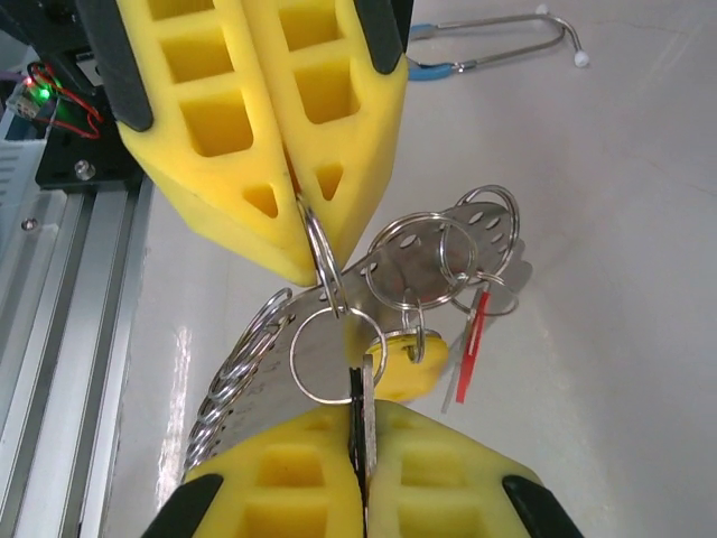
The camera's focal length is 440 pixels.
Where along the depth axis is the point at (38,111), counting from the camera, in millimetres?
321 mm
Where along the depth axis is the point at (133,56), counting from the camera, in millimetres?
74 mm
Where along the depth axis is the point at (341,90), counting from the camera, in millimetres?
82 mm
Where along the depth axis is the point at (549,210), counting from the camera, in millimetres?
308 mm
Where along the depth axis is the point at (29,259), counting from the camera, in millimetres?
279 mm
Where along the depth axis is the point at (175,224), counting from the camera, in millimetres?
295 mm
